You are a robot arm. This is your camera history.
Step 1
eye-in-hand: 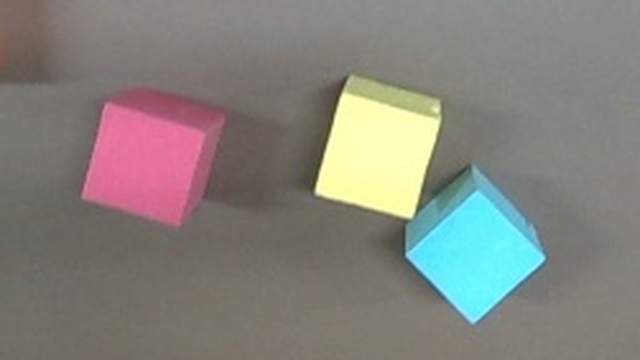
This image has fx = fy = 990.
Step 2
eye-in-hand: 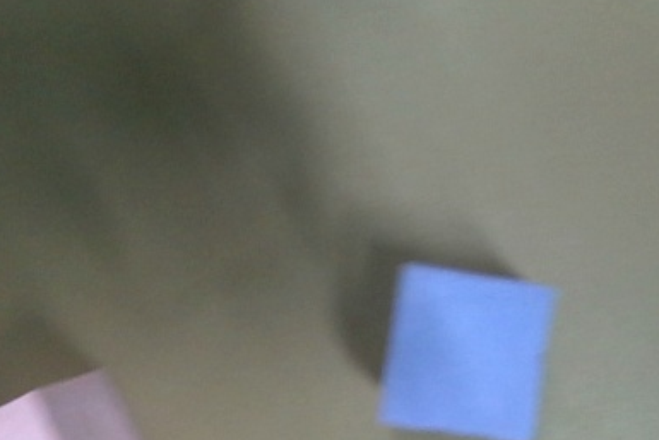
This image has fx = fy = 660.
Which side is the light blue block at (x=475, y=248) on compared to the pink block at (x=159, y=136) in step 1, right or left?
right
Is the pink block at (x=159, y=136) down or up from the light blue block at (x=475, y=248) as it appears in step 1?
up
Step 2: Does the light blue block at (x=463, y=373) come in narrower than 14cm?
yes
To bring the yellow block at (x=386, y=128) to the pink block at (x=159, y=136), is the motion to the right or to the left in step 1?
left
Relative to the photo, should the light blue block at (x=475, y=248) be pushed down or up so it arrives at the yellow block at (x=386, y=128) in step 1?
up
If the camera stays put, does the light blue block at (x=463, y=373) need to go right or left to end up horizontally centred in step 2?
left
